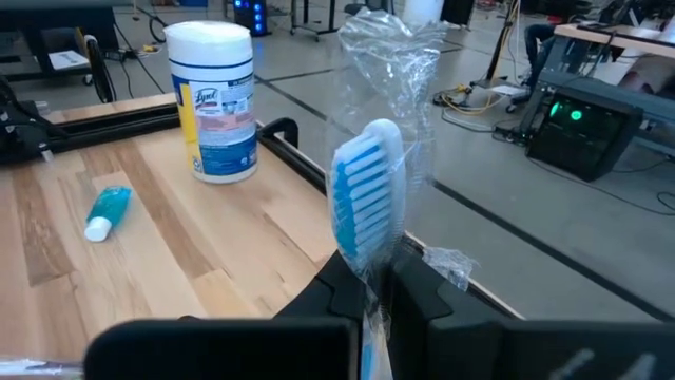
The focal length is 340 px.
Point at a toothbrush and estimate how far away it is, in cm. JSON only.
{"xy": [369, 164], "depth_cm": 7.8}
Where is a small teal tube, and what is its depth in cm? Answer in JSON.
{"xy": [109, 209], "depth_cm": 43.8}
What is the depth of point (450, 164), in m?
2.429
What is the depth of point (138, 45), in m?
3.826
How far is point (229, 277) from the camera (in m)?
0.390
